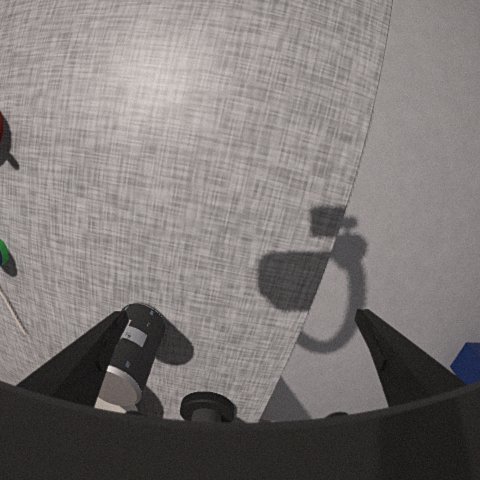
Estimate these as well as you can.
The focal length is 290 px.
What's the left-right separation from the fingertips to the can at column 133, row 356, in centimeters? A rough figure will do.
About 11 centimeters left.
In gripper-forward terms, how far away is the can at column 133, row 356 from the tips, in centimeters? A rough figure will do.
About 12 centimeters, forward only.
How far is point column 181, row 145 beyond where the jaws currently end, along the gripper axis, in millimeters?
About 214 millimeters.
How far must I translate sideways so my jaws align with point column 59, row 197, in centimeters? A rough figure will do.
22 centimeters left, roughly.
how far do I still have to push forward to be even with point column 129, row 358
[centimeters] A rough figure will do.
It's 11 centimeters.
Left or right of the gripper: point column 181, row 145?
Pretty sure it's left.
